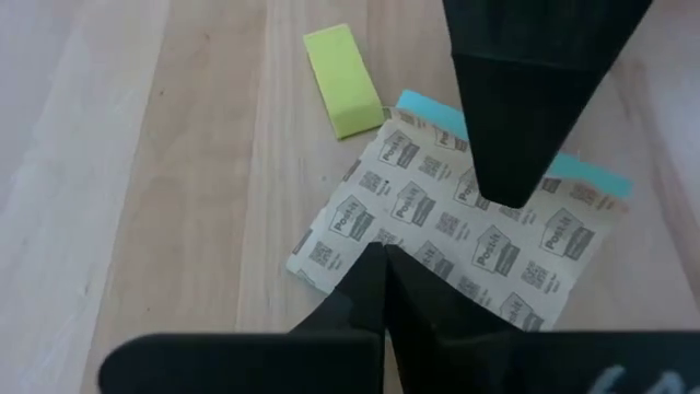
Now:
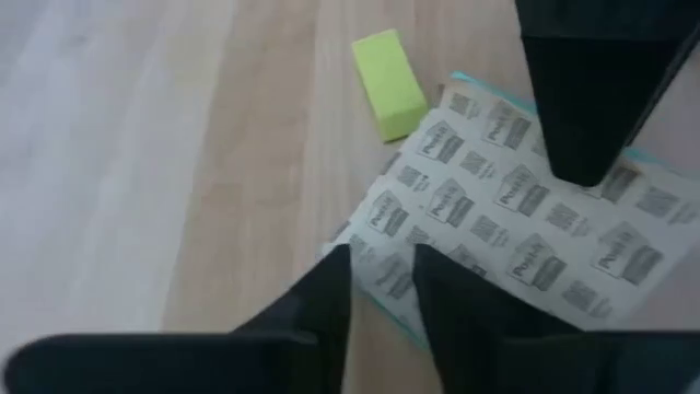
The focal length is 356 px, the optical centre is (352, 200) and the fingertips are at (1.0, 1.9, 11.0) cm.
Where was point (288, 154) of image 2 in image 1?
[234, 149]
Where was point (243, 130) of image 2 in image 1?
[183, 121]
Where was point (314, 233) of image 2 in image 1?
[263, 233]
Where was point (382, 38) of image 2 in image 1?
[334, 34]
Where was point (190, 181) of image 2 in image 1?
[123, 175]
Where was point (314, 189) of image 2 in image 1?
[263, 186]
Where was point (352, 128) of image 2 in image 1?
[304, 122]
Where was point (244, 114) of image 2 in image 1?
[184, 103]
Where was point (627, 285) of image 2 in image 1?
[569, 261]
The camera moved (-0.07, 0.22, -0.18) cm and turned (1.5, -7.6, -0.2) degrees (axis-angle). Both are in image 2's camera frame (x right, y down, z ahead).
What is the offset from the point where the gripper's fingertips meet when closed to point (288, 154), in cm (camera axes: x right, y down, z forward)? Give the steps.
In image 1: (234, 149)
Lens distortion: small
Corrected for the turn = (234, 149) rotated by (-1.5, 7.6, 0.2) degrees = (285, 160)
Parallax in y = 160 − 154 = 6 px, too small to triangulate
Estimated depth ≈ 13.2 cm
Right of the camera = (x − centre x) × depth / focal length = (288 − 352) × 13.2 / 356 = -2.4 cm
Down from the camera = (y − centre y) × depth / focal length = (154 − 200) × 13.2 / 356 = -1.7 cm
Offset = (right, down, depth) − fingertips = (-2.4, -1.7, 13.2) − (1.0, 1.9, 11.0) = (-3.4, -3.6, 2.2) cm
Is that point where the fingertips would close? no
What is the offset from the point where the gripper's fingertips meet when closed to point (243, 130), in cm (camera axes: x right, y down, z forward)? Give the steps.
In image 1: (183, 121)
Lens distortion: small
Corrected for the turn = (183, 121) rotated by (-1.5, 7.6, 0.2) degrees = (239, 134)
Parallax in x = 239 − 243 = -4 px, too small to triangulate
Estimated depth ≈ 14.0 cm
Right of the camera = (x − centre x) × depth / focal length = (243 − 352) × 14.0 / 356 = -4.3 cm
Down from the camera = (y − centre y) × depth / focal length = (130 − 200) × 14.0 / 356 = -2.8 cm
Offset = (right, down, depth) − fingertips = (-4.3, -2.8, 14.0) − (1.0, 1.9, 11.0) = (-5.3, -4.7, 3.0) cm
Is that point where the fingertips would close? no
